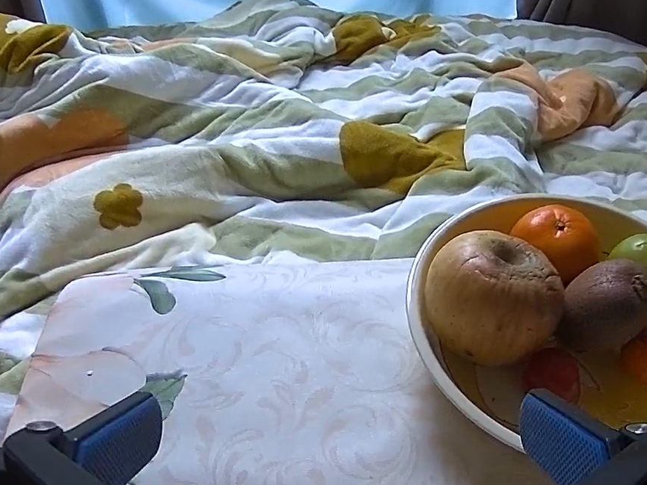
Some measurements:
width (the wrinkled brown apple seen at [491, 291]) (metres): 0.07
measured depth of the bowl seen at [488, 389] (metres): 0.28
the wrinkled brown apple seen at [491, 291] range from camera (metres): 0.25
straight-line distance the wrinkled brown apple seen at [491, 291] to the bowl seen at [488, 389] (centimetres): 6
